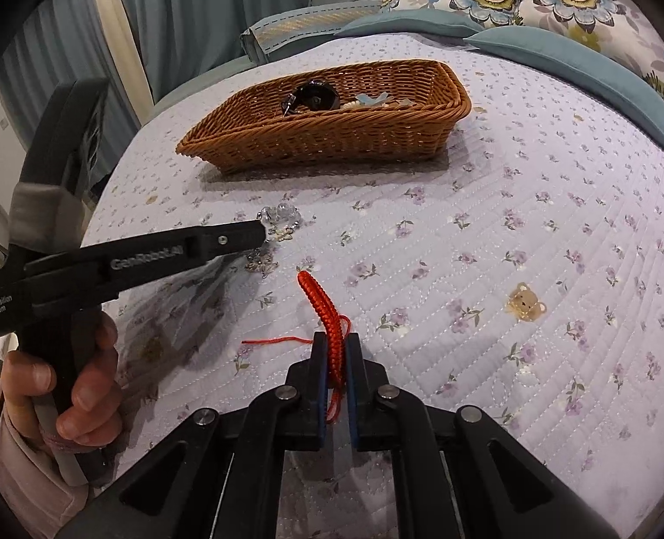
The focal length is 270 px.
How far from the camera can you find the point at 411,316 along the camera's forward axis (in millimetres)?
128

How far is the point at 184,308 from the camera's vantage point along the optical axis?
0.164 m

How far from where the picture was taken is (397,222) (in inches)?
6.79

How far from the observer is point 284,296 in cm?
15.3

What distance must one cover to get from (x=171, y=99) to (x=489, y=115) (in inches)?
66.44

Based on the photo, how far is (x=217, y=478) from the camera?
0.048 m

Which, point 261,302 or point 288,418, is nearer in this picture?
point 288,418

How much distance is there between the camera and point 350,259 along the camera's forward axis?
0.533 feet

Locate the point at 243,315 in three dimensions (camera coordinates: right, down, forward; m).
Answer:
(-0.052, 0.027, 0.150)

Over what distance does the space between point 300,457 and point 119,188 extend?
0.524m

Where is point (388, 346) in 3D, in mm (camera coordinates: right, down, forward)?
(27, 37, 121)

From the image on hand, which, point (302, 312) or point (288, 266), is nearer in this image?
point (302, 312)

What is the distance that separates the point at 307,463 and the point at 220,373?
6.7 cm

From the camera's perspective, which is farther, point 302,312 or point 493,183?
point 493,183

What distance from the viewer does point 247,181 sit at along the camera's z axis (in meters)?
0.247

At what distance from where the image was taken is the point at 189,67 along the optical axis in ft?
4.863

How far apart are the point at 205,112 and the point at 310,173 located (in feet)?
1.583

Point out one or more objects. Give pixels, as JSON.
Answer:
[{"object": "red braided cord bracelet", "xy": [323, 305]}]
